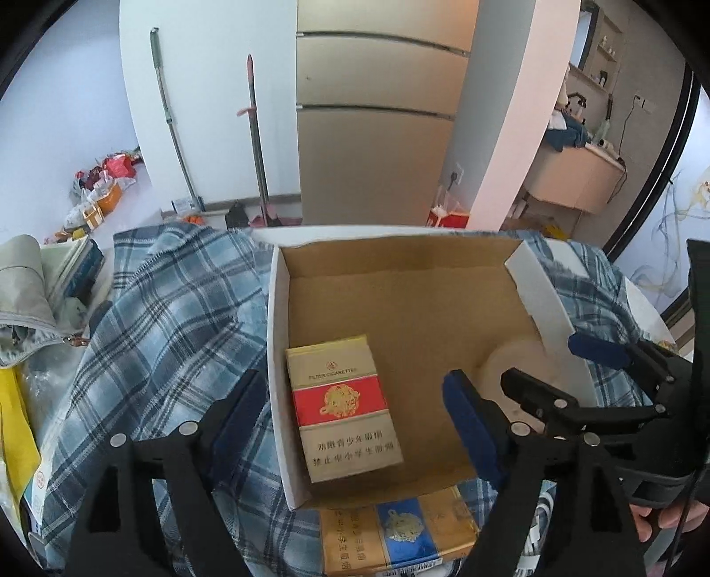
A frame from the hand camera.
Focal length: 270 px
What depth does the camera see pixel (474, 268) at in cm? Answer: 25.6 centimetres
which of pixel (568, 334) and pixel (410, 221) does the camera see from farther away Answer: pixel (410, 221)
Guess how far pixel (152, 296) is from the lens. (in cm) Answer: 18.2 centimetres
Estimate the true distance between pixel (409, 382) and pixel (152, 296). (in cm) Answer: 21.8 centimetres
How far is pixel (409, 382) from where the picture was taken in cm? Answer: 18.9 centimetres
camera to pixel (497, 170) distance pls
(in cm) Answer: 96.4 centimetres
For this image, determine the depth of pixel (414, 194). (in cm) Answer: 96.7 centimetres
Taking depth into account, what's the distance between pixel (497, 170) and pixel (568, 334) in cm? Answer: 106.7 centimetres
